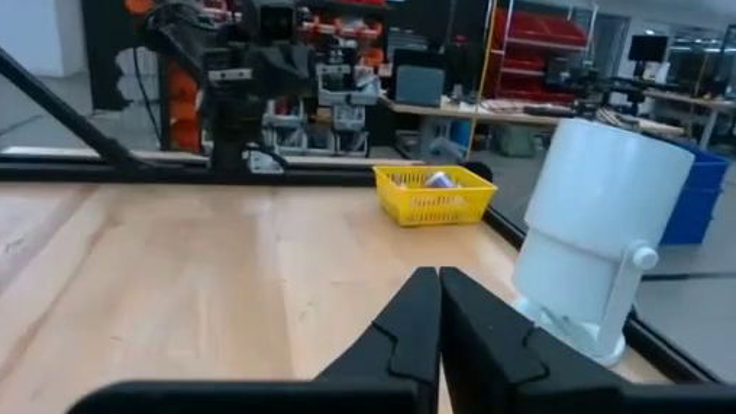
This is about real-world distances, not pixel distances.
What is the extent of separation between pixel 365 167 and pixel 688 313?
206.6 centimetres

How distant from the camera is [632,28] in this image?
4.690 metres

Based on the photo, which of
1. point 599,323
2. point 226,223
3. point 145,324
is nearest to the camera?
point 599,323

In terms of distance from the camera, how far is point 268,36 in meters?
0.561

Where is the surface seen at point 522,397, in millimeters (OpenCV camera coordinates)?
(18, 23, 55)

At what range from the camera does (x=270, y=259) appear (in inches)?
20.64

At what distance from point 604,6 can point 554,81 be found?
1783mm

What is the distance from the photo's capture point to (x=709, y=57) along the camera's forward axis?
4.625 metres

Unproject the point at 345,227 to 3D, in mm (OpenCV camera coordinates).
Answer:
(-29, 28, 629)

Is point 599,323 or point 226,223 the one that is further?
point 226,223

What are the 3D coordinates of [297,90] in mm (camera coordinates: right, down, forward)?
(-78, -131, 531)

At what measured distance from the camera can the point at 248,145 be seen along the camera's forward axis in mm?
750

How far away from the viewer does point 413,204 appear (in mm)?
639

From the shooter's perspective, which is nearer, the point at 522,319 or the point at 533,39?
the point at 522,319

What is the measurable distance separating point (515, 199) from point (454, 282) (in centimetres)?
331.3

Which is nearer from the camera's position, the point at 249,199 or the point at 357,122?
the point at 249,199

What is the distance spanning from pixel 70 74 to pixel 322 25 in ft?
10.313

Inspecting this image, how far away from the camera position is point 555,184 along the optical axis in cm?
37.1

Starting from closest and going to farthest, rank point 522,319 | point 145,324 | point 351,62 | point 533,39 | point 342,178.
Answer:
point 522,319 → point 145,324 → point 342,178 → point 351,62 → point 533,39

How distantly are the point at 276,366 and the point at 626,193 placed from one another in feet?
0.962

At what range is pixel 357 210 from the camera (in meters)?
0.699

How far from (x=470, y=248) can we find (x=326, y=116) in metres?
1.901

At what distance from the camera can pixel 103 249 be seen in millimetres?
511
